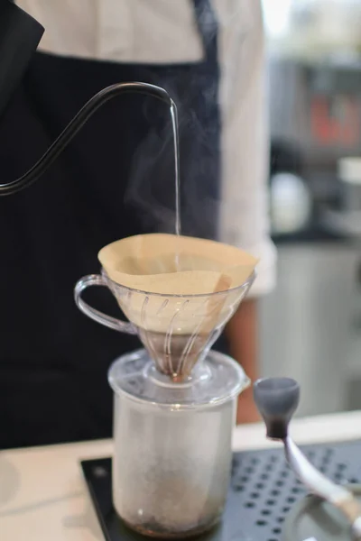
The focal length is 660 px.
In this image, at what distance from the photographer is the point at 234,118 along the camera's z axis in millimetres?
875

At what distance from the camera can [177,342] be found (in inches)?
21.1

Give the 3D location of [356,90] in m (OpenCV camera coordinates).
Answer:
(0.61, -0.63, 2.30)

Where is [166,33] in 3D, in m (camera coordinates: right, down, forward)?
(-0.02, -0.29, 0.81)

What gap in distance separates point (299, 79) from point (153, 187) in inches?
64.6

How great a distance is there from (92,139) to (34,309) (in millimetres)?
222

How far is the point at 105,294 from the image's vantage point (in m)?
0.83

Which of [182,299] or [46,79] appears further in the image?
[46,79]

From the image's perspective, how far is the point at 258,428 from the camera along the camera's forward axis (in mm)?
747

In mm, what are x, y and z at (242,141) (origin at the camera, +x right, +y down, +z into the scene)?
(83, -174, 885)

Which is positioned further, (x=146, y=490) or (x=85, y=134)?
(x=85, y=134)

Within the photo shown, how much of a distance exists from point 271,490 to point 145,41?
54cm

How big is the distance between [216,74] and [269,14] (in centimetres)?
152

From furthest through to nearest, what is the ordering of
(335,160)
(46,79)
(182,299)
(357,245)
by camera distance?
1. (335,160)
2. (357,245)
3. (46,79)
4. (182,299)

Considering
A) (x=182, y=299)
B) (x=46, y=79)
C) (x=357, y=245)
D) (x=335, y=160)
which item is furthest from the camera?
(x=335, y=160)

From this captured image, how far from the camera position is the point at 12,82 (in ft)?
1.62

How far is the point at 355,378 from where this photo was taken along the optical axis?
1978mm

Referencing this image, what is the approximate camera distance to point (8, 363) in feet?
2.70

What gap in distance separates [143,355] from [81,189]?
273mm

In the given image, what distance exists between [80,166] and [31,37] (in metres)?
0.32

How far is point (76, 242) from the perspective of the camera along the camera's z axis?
0.81 meters

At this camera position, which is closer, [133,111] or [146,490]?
[146,490]

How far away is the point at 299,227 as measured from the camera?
6.40ft
